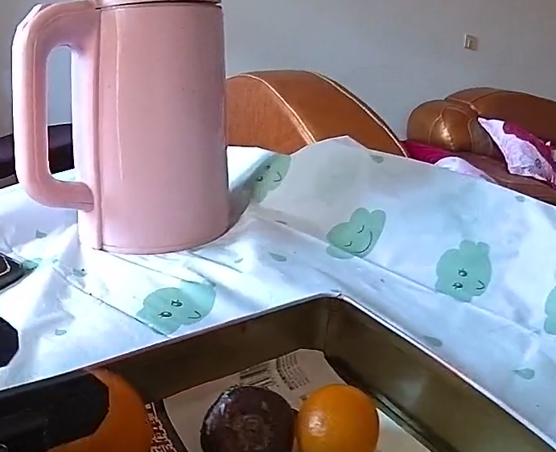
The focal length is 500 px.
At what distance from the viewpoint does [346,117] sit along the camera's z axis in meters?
1.328

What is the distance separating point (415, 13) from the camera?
2.509 metres

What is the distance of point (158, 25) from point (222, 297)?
0.678 feet

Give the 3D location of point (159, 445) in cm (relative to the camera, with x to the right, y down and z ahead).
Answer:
(-5.1, 9.3, 19.3)

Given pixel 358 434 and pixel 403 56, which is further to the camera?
pixel 403 56

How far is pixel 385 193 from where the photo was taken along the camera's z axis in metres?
0.424

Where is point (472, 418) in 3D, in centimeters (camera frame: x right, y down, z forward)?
(8.3, 7.6, 18.4)

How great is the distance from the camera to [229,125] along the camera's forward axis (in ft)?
5.297

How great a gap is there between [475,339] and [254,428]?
7.18 inches

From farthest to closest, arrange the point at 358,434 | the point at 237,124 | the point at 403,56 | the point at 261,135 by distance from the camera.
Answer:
the point at 403,56, the point at 237,124, the point at 261,135, the point at 358,434

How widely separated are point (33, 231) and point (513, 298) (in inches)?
16.28

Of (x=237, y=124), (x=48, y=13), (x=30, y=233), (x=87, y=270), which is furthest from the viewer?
(x=237, y=124)

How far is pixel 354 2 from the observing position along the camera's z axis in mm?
2403

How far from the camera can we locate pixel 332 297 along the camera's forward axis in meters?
0.243

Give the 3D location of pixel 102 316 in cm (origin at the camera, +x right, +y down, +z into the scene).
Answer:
(-10.9, 5.3, 29.0)

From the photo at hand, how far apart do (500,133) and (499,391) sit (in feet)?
7.838

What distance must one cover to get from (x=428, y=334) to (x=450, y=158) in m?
1.272

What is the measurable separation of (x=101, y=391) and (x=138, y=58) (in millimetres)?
288

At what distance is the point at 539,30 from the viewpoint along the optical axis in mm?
2749

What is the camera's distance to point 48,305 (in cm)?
29.5

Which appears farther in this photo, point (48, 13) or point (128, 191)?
point (128, 191)

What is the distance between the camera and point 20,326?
10.61 inches

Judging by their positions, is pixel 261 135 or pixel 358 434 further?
pixel 261 135
